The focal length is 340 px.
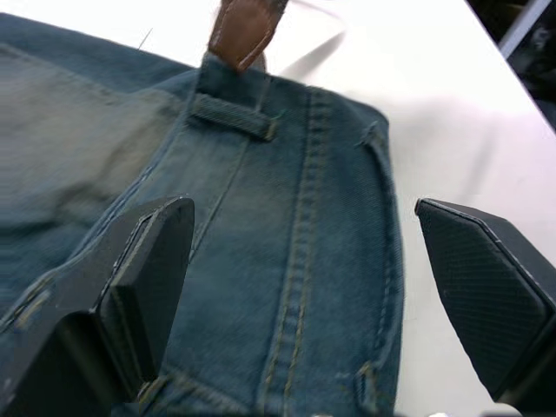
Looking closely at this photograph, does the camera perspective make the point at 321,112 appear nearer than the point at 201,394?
No

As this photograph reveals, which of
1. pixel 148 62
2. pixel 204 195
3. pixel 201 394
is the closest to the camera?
pixel 201 394

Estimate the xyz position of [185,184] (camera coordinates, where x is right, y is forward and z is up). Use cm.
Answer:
(-5.1, 19.1, 1.3)

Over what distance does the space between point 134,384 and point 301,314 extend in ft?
0.312

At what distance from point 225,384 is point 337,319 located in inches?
2.19

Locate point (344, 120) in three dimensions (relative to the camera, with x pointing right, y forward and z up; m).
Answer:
(0.046, 0.235, 0.060)

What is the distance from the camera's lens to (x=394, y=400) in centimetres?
13.7

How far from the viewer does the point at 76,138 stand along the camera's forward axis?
210mm

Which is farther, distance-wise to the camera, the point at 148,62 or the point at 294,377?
the point at 148,62

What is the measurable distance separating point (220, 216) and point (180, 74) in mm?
131

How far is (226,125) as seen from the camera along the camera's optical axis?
8.63 inches

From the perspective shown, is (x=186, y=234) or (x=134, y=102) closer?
(x=186, y=234)

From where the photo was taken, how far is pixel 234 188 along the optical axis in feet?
0.644

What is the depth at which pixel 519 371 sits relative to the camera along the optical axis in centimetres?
6.3

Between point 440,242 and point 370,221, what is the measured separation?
101mm

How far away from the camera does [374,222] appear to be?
18.9cm

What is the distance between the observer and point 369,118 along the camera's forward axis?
25.1cm

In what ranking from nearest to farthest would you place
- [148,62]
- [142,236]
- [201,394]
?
[142,236]
[201,394]
[148,62]

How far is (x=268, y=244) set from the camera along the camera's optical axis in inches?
6.96

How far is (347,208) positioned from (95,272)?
0.154 m

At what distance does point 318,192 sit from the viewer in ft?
0.662

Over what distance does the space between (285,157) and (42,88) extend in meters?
0.180

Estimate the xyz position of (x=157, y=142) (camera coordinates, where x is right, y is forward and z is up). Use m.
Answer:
(-0.074, 0.212, 0.040)
